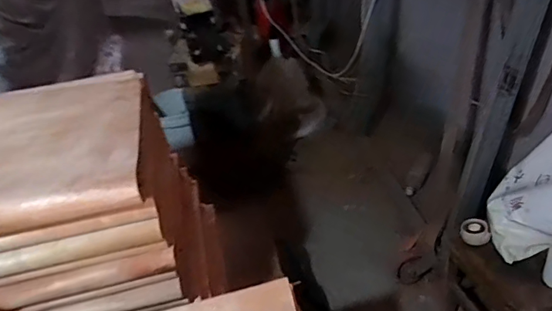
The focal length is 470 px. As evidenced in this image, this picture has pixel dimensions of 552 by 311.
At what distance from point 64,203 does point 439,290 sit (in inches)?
40.10

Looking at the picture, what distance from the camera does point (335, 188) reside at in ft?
5.984

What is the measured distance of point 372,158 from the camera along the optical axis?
1.883m

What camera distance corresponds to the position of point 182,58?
1562 millimetres

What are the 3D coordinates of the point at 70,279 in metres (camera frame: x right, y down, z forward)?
(-0.361, 0.222, 0.846)

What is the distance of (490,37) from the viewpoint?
4.184 ft

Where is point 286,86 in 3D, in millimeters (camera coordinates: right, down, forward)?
(56, -295, 2105)

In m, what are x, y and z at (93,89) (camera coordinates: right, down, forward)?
(-0.388, -0.136, 1.075)

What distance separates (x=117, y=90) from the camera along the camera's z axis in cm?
108.1

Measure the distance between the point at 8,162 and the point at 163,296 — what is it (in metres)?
0.371

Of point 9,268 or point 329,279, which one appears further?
point 329,279

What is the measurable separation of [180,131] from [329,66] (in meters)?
0.987

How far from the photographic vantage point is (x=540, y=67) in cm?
104.2

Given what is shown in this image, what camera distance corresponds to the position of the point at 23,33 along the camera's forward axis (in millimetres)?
1809

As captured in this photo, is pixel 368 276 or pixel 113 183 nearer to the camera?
pixel 113 183

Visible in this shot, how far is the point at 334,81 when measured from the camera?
2.108 meters

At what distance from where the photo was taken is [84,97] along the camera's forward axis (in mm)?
1060

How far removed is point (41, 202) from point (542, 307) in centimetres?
96.7

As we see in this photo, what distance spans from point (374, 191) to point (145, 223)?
105.8 cm

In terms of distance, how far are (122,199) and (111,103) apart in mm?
324
